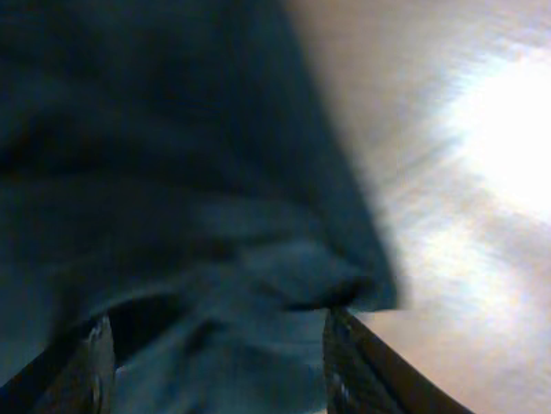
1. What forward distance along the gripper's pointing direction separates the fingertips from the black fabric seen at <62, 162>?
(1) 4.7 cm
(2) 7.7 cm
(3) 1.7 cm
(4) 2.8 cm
(2)
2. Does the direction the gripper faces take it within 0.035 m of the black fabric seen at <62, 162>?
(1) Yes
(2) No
(2)
